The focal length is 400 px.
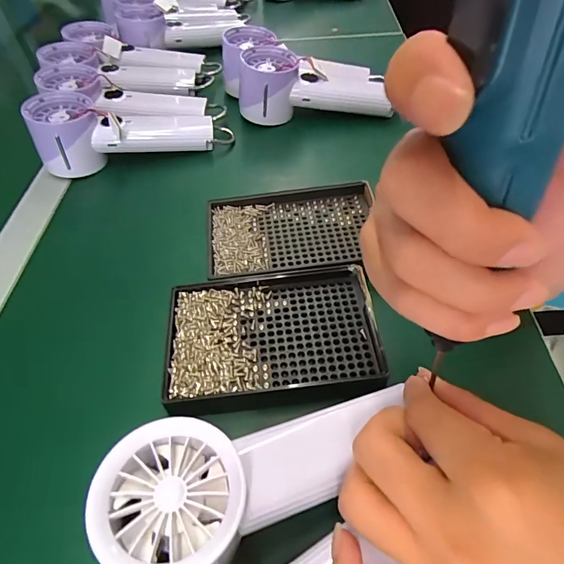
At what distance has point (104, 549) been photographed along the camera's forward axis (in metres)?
0.152

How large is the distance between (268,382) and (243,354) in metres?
0.025

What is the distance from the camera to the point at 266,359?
0.855 ft

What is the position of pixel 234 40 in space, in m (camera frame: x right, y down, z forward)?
(-0.058, -0.292, 0.485)

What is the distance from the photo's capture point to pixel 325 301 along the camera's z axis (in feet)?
0.943

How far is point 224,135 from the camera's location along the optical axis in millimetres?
456

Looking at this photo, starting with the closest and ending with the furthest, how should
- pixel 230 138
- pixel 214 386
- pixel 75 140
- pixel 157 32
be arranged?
1. pixel 214 386
2. pixel 75 140
3. pixel 230 138
4. pixel 157 32

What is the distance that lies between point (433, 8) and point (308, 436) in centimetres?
94.0

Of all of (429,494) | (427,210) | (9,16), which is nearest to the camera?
(427,210)

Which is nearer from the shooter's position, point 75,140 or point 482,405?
point 482,405

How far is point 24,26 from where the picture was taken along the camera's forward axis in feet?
3.435

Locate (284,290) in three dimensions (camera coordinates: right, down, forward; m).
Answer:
(0.002, 0.006, 0.296)

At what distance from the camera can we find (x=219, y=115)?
45.6 cm

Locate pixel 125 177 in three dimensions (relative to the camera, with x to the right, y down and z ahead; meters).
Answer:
(-0.167, -0.111, 0.427)

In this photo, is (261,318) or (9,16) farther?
(9,16)

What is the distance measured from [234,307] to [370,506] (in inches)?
6.31

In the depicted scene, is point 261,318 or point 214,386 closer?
point 214,386

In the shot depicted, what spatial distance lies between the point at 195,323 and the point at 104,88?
1.091 ft

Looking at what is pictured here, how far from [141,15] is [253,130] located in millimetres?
281

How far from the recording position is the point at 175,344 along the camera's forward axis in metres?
0.267

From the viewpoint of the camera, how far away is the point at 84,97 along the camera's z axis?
415mm

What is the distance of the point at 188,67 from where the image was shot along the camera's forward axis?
52.0 cm

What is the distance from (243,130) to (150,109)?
10.3 centimetres
